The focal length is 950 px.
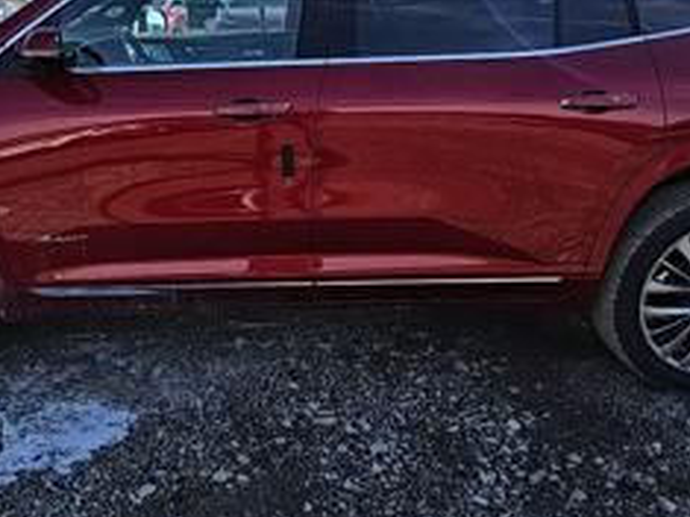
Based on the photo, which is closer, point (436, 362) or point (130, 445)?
point (130, 445)

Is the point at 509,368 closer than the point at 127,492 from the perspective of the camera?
No

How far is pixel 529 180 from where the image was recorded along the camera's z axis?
11.4ft

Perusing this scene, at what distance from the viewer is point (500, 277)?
3.61 meters

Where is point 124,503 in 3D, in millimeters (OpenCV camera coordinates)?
(-688, 760, 2924)

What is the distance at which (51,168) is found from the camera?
10.8ft

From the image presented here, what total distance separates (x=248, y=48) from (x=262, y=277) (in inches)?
32.8

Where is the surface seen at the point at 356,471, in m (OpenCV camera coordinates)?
(0.03, 0.69, 3.13)

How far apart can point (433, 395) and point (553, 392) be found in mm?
462

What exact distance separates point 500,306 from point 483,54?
1087 millimetres

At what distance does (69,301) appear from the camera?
3.48 m

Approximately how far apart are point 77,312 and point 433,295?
1.33 meters

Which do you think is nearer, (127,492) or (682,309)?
(127,492)

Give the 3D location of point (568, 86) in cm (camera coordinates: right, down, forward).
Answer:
(78, -61, 340)

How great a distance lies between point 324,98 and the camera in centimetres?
332

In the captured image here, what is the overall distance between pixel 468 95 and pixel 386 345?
1.17 meters

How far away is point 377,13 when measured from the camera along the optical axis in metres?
3.42

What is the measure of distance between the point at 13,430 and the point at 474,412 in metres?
1.66

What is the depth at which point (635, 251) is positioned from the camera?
359 cm

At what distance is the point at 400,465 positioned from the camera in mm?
3167

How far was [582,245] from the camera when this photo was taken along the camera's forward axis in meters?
3.58
